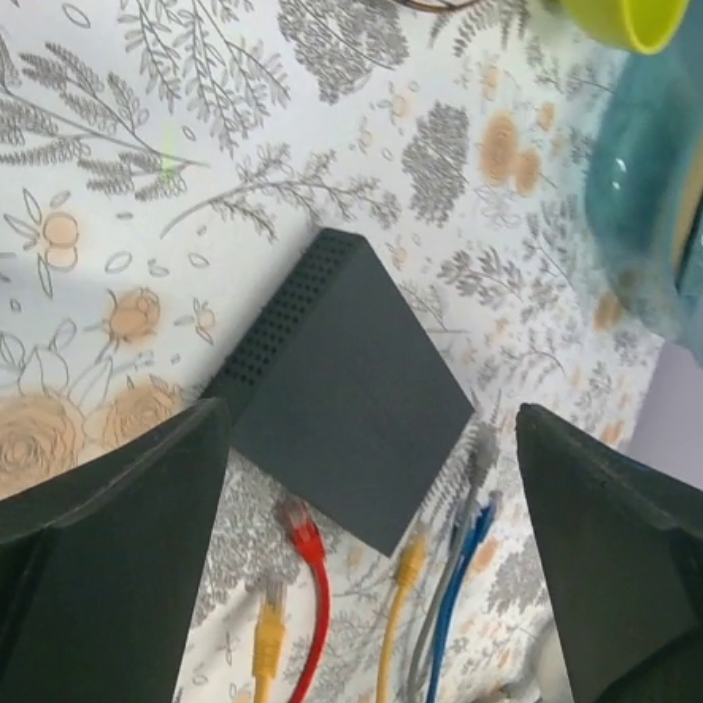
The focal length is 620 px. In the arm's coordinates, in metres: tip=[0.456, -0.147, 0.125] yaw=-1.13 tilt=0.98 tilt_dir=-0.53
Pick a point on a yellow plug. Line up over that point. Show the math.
Yellow plug: at (270, 629)
Going straight down, the gripper lands at: (129, 317)
Gap right in the image ≈ 0.035 m
Gap up in the image ≈ -0.162 m
Image right, in the arm's axes = (cos(yaw), sin(yaw)) = (cos(-1.13), sin(-1.13)) = (0.427, -0.904)
Image up, in the arm's axes = (-sin(yaw), cos(yaw)) = (0.904, 0.427)
Move = gap right * image right + gap up * image up = 0.035 * (0.427, -0.904) + (-0.162) * (0.904, 0.427) = (-0.132, -0.101) m
New position = tip + move = (0.456, -0.147) + (-0.132, -0.101) = (0.324, -0.248) m
Length of the move = sqrt((-0.132)^2 + (-0.101)^2) = 0.166 m
Lined up to begin with (within 0.02 m)? 0.166 >= 0.02, so no
